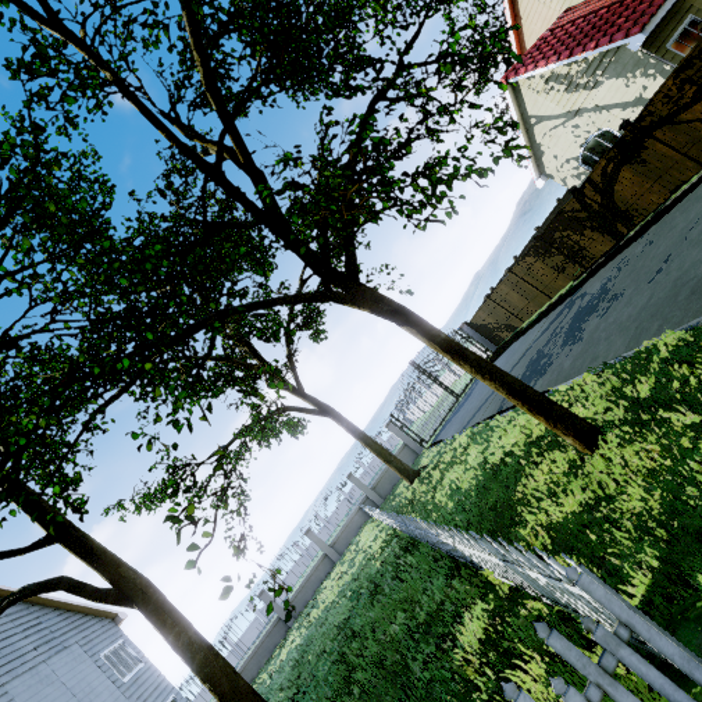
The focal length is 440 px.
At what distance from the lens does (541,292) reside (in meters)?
19.8

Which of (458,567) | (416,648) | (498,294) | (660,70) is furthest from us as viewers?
(498,294)

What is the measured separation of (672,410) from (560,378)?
18.1 feet

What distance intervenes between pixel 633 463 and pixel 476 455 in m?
7.76

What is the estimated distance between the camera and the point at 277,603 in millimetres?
21655

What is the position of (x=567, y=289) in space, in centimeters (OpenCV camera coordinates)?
(866, -252, 1779)

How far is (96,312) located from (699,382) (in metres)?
8.10

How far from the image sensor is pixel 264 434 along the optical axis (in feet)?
52.9

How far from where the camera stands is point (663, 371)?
6125 mm

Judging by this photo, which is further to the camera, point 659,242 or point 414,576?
point 659,242

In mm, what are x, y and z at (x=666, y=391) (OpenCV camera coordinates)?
(3930, 475, 5654)

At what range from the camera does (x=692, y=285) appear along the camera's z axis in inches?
291

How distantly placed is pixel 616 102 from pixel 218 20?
1388 centimetres

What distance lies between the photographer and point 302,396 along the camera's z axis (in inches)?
793

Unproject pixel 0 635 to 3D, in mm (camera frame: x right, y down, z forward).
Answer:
(-11071, 8915, 14550)

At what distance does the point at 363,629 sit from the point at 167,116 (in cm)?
1119

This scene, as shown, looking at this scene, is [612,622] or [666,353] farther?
[666,353]

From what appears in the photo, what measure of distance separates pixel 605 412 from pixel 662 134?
9.30 meters

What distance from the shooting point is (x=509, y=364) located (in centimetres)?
1837

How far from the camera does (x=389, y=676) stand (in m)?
7.16

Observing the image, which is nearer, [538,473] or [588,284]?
[538,473]

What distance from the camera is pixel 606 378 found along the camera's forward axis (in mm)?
7782

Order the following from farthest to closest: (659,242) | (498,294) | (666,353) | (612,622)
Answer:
(498,294), (659,242), (666,353), (612,622)
